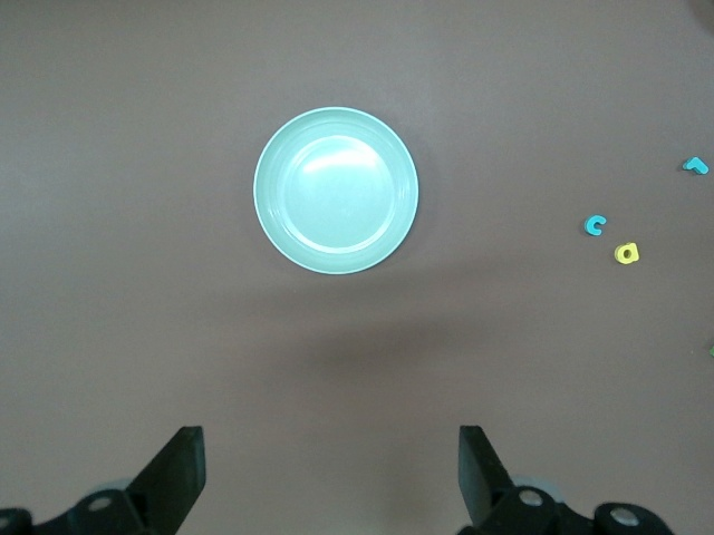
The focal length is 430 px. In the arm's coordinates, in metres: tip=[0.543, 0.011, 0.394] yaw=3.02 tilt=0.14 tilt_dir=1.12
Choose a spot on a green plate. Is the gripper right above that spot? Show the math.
Green plate: at (336, 186)
Where the gripper would land: (366, 254)
Offset right in the image ≈ -0.035 m
Offset up in the image ≈ 0.083 m
Image right, in the arm's axes = (cos(yaw), sin(yaw)) = (cos(3.02), sin(3.02)) = (-0.993, 0.121)
Image up, in the arm's axes = (-sin(yaw), cos(yaw)) = (-0.121, -0.993)
Move = offset right × image right + offset up × image up = -0.035 × (-0.993, 0.121) + 0.083 × (-0.121, -0.993) = (0.025, -0.087) m
Target = tip + move = (0.543, 0.011) + (0.025, -0.087) = (0.568, -0.076) m
Length of the move = √(0.025² + (-0.087)²) = 0.091 m
Lined up (within 0.02 m)? 0.091 ≥ 0.02, so no
